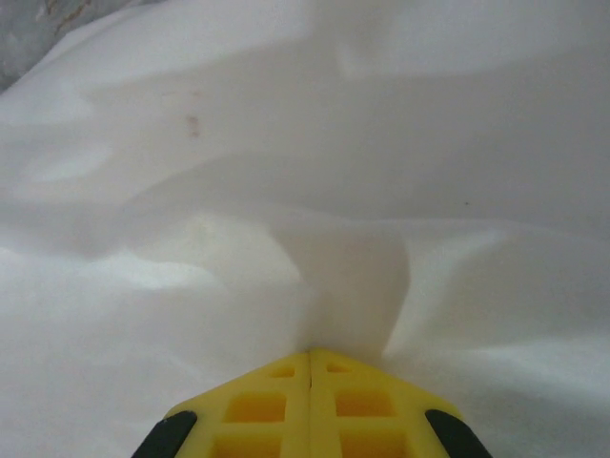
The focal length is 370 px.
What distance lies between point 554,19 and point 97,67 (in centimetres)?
12.6

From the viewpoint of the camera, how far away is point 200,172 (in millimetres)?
110

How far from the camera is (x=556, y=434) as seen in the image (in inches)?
2.87

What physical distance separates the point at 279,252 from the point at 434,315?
0.134ft

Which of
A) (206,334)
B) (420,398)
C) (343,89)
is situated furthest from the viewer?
(206,334)

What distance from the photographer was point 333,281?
0.307ft

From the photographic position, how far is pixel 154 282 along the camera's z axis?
0.119m

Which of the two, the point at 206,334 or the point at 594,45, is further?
the point at 206,334

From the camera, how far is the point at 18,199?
0.134 meters

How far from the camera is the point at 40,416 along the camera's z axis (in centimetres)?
14.1

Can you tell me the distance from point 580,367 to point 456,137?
5.1cm

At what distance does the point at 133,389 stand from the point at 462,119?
0.129 metres

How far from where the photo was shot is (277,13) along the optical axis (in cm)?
9.5

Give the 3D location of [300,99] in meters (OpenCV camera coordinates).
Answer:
(-0.001, -0.033, 0.094)

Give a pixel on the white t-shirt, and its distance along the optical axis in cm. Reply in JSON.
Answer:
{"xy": [348, 277], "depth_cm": 9.2}

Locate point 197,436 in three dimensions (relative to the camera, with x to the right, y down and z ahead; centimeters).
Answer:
(-1.7, 3.2, 5.7)

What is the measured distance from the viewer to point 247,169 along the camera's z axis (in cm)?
10.4

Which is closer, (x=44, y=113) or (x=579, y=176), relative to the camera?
(x=579, y=176)
